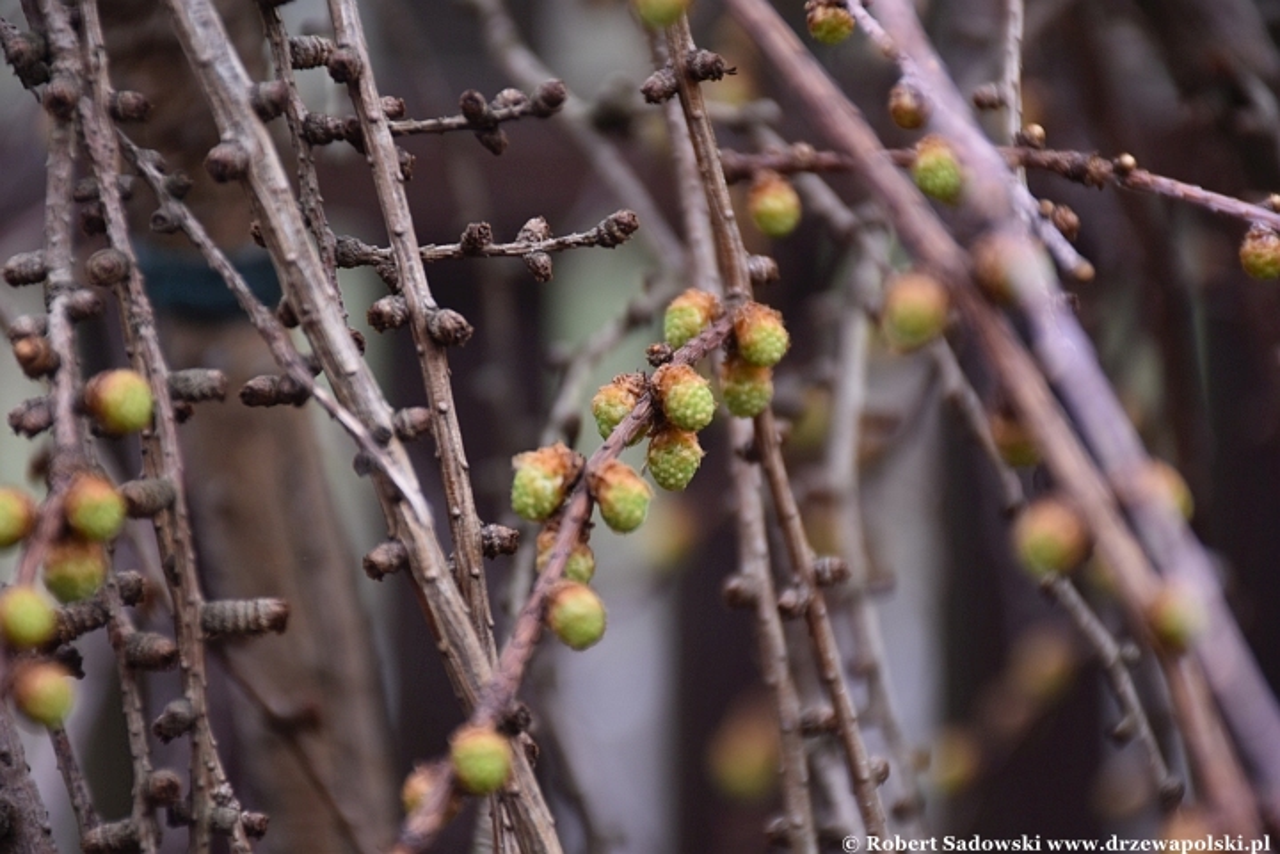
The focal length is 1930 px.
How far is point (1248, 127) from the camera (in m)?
0.28
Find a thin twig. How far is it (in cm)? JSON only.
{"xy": [512, 249], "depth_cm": 17.0}
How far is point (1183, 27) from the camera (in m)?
0.29
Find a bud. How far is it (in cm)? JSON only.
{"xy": [1049, 538], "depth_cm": 15.0}
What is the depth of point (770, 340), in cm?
17.5
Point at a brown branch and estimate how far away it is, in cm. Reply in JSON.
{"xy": [767, 429], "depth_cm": 19.4}
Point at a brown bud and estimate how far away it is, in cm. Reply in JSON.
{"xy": [244, 616], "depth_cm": 17.0}
